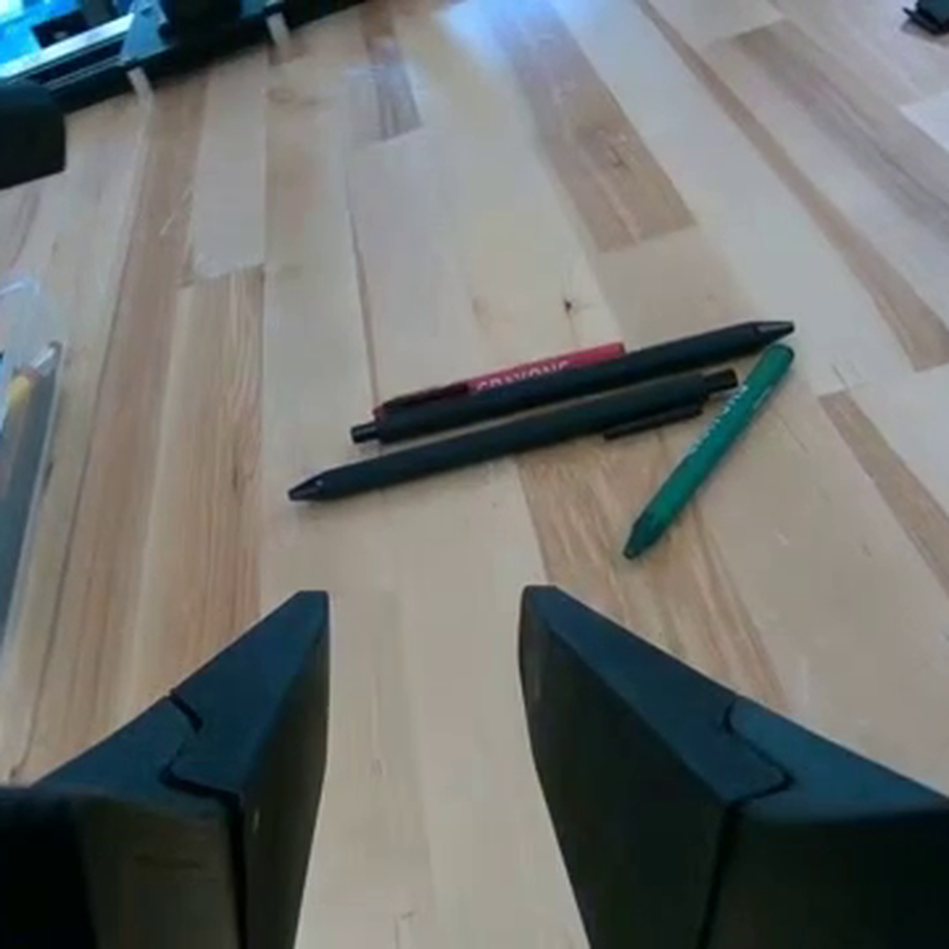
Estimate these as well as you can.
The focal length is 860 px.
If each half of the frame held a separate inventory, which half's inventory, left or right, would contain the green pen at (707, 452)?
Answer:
right
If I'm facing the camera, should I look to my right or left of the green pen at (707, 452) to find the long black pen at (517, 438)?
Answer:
right
